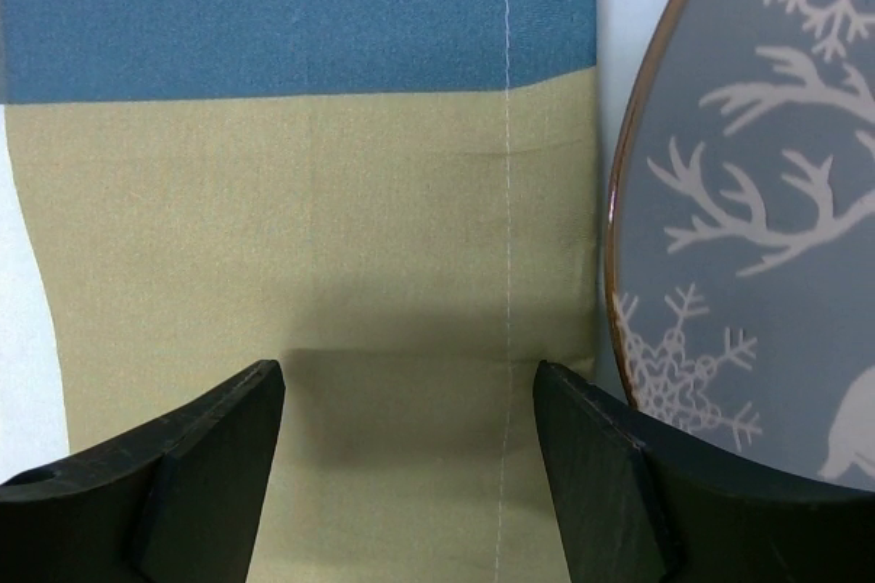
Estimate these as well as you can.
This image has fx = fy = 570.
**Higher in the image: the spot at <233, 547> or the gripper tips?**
In the image, the gripper tips appear higher than the spot at <233, 547>.

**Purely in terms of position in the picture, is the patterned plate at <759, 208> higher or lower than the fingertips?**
The patterned plate at <759, 208> is higher in the picture.

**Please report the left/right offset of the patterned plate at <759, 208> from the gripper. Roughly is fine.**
Probably 8 centimeters right.

